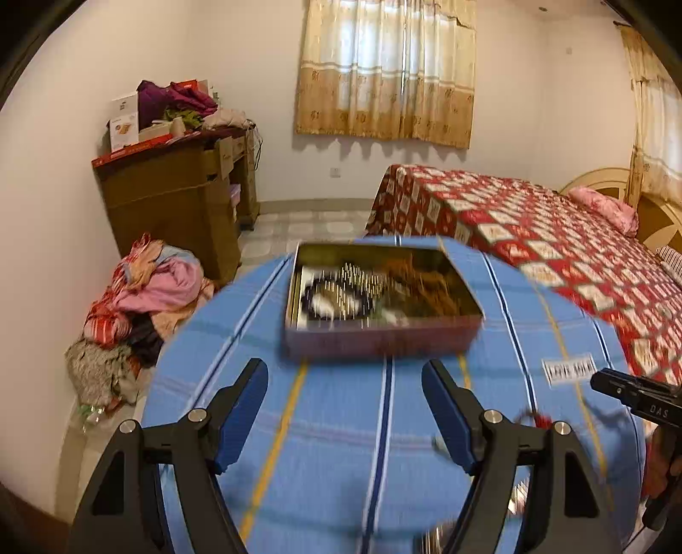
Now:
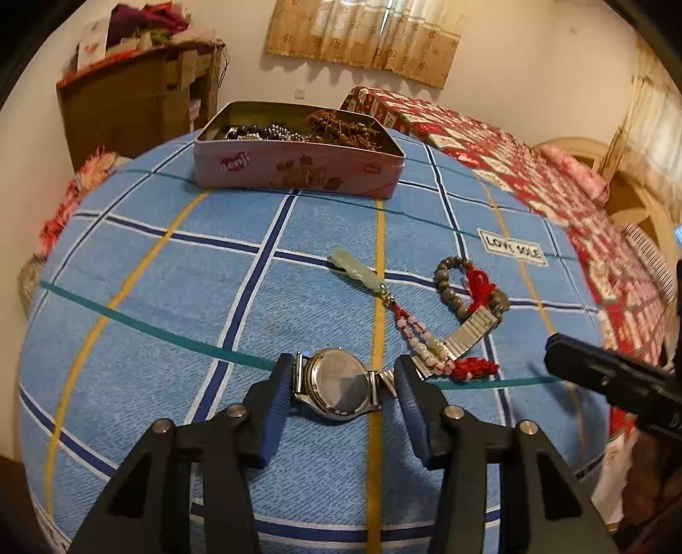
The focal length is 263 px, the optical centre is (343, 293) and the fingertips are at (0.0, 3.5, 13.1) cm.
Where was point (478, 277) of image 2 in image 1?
[544, 421]
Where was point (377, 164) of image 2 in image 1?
[461, 327]
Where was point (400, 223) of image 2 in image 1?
[481, 380]
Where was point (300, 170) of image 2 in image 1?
[394, 344]
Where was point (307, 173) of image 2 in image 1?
[401, 346]
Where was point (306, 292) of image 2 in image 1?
[421, 483]
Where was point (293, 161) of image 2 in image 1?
[388, 338]
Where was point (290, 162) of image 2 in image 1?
[386, 339]
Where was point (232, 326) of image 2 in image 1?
[370, 518]
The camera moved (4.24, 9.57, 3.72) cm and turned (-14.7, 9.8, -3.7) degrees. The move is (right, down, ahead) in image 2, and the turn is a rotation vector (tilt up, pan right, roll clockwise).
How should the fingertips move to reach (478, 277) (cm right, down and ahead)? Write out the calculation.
In image 1: (544, 421)
Lens distortion: too large to triangulate
Depth: about 18.6 cm
Right of the camera: about 10.6 cm
Down from the camera: about -1.3 cm
Offset = (right, down, depth) - fingertips = (10.6, -1.3, 18.6) - (0.0, 3.5, 13.1) = (10.6, -4.8, 5.5) cm
Between the fingers? no
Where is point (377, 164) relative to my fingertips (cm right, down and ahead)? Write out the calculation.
In image 1: (461, 327)
Lens distortion: too large to triangulate
Depth: about 21.7 cm
Right of the camera: about 3.1 cm
Down from the camera: about -11.8 cm
Offset = (right, down, depth) - fingertips = (3.1, -11.8, 21.7) - (0.0, 3.5, 13.1) = (3.1, -15.3, 8.6) cm
Between the fingers? no
